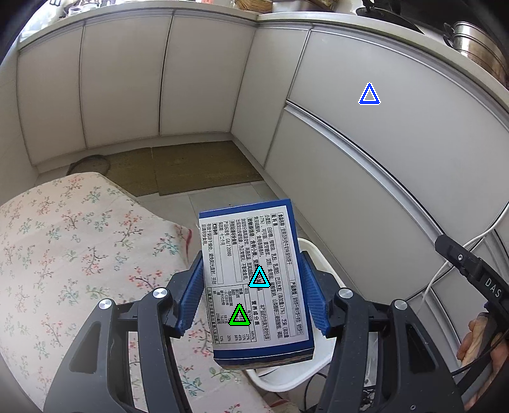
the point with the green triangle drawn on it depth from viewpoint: 92 millimeters.
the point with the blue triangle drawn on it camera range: 370 millimeters.
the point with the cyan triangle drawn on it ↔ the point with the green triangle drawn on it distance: 23 millimeters.
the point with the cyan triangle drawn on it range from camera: 98 millimeters.
